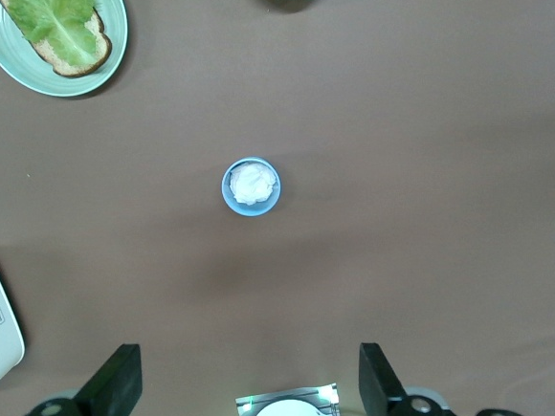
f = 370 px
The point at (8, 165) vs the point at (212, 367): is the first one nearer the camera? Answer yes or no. yes
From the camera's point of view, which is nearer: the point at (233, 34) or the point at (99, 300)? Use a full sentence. Weighing the point at (233, 34) against the point at (99, 300) for camera distance, the nearer is the point at (233, 34).
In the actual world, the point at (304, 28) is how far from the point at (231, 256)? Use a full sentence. The direct distance between the point at (304, 28) and the point at (231, 256) works out to 37.6 cm.
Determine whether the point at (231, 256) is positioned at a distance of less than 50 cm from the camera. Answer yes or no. no
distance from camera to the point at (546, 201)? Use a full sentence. Measured from the camera, the point at (546, 201) is 63.5 cm away.
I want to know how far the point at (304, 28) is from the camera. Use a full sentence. The point at (304, 28) has a depth from the camera of 54.7 cm.
